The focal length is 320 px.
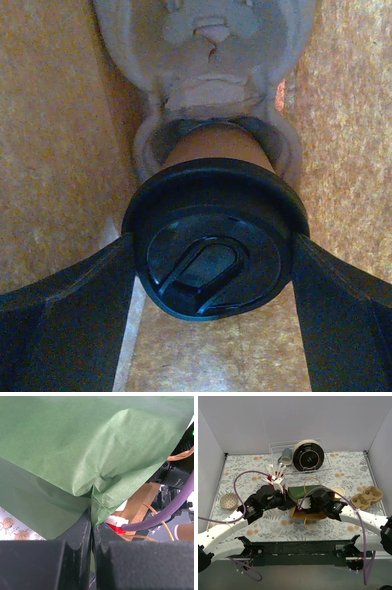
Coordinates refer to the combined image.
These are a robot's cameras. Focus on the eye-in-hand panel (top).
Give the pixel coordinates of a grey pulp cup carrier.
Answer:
(209, 32)

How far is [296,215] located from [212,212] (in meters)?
0.041

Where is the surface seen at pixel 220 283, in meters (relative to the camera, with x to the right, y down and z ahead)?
(0.011, 0.039, 0.141)

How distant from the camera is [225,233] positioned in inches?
5.21

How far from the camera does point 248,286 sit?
0.462ft

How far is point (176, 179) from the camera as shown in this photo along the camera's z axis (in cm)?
14.0

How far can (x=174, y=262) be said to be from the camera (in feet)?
0.456

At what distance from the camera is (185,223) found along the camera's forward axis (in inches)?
5.11

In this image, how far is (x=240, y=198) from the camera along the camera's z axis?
13.2 cm

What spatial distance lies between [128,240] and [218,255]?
0.038 m

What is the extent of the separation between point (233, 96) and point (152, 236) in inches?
4.67

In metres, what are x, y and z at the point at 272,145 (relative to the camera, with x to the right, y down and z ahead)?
(0.053, -0.035, 0.219)

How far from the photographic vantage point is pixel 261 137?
219mm

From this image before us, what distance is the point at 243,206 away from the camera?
0.129 meters

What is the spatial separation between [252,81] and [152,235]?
0.419 feet
